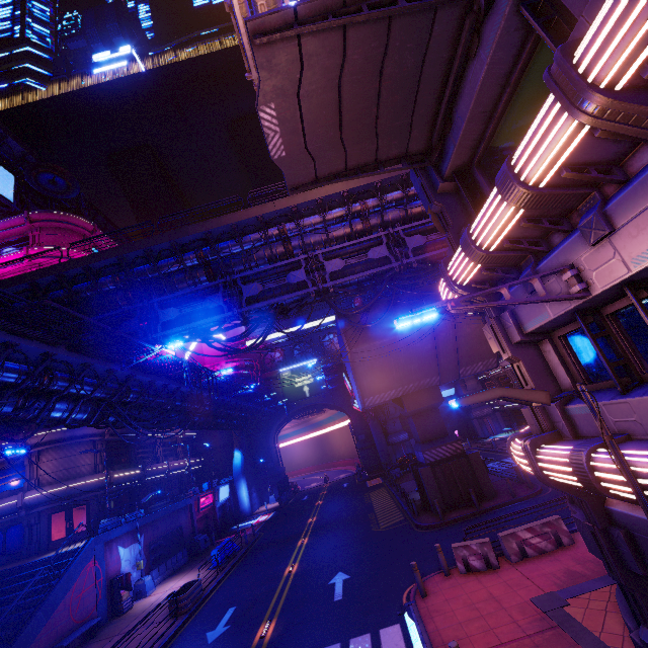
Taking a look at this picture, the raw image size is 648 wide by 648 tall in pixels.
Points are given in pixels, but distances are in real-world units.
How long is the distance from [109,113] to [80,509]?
65.5m

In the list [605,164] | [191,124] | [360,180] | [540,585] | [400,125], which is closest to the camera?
[605,164]

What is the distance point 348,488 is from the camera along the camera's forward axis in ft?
132

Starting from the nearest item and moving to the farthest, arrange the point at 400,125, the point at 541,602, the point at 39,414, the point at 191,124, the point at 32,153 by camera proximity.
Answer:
1. the point at 400,125
2. the point at 541,602
3. the point at 39,414
4. the point at 32,153
5. the point at 191,124

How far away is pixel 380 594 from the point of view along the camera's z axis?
1316 centimetres

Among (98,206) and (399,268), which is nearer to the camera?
(399,268)

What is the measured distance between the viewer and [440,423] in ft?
73.8

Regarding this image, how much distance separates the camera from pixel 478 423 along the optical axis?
4597 cm

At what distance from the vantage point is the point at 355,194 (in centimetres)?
1884

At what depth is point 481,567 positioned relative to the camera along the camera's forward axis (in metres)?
12.2

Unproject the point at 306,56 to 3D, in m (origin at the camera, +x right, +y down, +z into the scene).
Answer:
(-0.33, -4.96, 6.00)

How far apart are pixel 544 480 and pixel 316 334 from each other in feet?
169

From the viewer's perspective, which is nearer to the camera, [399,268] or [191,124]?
[399,268]

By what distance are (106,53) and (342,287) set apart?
9819cm

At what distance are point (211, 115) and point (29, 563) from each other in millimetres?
68808

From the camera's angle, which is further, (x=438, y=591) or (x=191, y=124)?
(x=191, y=124)

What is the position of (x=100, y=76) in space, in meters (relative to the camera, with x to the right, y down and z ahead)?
(-46.64, -51.72, 67.69)

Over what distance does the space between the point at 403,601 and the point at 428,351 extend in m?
13.4

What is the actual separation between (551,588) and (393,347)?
1316cm

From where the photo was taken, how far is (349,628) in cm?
1155

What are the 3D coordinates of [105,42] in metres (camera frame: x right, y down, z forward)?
(-50.97, -65.87, 75.69)

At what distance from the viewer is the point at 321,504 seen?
1391 inches

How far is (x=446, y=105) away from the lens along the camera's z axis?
743cm
